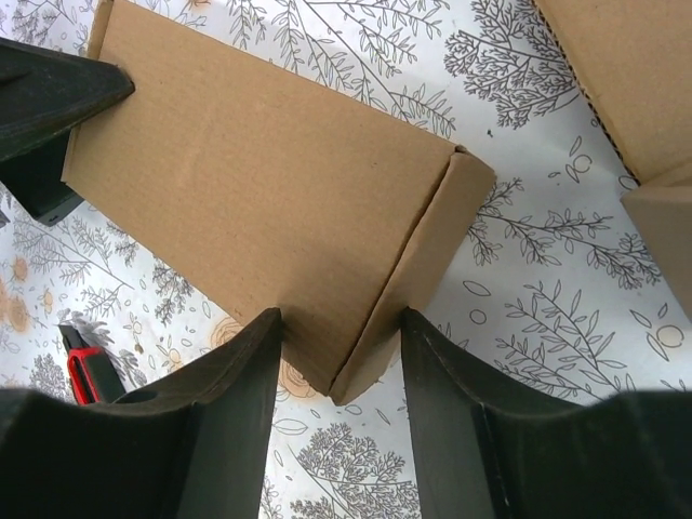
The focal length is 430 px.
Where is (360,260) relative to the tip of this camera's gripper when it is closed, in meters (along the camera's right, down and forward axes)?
(0.006, -0.020, -0.017)

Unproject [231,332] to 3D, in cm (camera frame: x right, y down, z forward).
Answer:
(-6.3, 3.7, 23.2)

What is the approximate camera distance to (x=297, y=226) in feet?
0.470

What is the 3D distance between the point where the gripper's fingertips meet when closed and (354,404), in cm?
6.8

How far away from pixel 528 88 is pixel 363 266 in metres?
0.092

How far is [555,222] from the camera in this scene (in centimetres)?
15.3

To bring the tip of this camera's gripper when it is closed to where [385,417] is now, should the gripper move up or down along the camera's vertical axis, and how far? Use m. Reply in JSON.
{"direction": "down", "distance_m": 0.050}

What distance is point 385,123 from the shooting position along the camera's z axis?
0.127 m

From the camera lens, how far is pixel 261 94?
0.490ft

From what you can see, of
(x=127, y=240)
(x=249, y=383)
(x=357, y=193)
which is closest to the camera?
(x=249, y=383)

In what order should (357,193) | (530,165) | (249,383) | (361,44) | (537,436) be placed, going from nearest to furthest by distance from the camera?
(537,436), (249,383), (357,193), (530,165), (361,44)

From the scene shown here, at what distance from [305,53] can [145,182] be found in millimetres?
94

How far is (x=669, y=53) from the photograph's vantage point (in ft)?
0.416

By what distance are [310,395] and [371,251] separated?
0.108 metres

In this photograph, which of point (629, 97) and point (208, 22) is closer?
point (629, 97)

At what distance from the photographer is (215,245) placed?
16.2 centimetres

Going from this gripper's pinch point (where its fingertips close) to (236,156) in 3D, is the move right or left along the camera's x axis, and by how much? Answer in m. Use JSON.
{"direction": "left", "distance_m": 0.039}

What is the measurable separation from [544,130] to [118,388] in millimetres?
288

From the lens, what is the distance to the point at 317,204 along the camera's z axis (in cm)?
14.0

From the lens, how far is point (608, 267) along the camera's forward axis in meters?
0.146

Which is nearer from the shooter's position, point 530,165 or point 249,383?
point 249,383

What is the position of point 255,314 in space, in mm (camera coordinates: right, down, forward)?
(-33, 18, 154)

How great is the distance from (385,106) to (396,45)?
25 mm

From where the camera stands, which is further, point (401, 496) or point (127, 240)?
point (127, 240)

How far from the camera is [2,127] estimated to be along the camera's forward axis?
0.158m

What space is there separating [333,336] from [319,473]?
0.108m

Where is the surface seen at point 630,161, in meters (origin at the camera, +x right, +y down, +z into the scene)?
(0.091, -0.033, 0.134)
